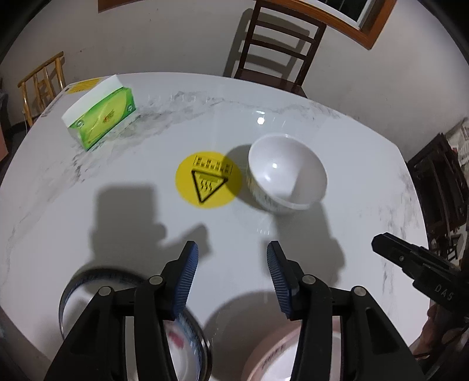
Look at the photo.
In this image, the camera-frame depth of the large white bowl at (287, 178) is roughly 29 cm.
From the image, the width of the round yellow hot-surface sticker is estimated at 10 cm.
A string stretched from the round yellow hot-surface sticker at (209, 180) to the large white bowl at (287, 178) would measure 13 cm.
